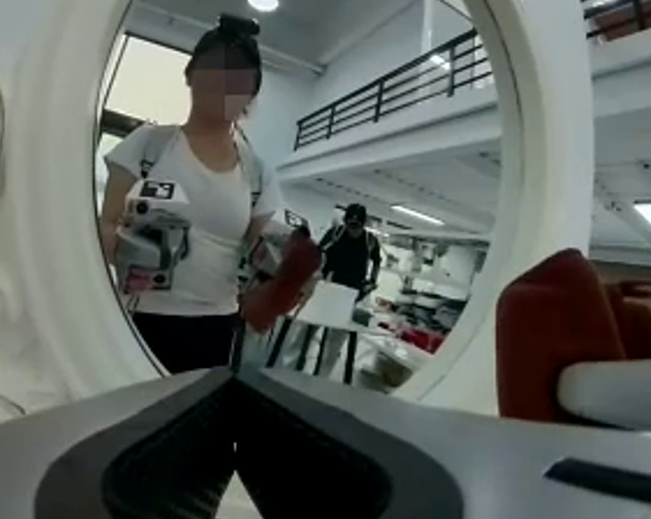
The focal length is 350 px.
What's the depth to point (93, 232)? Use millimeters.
Approximately 200 mm.
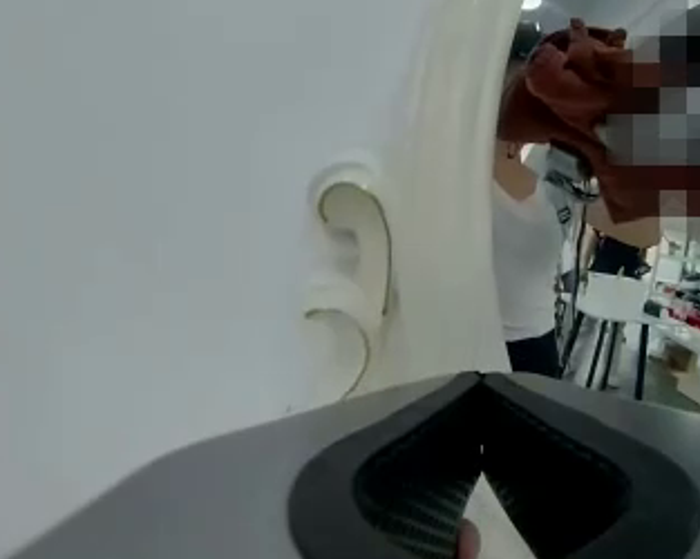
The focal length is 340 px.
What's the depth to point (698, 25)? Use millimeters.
Approximately 71 mm.
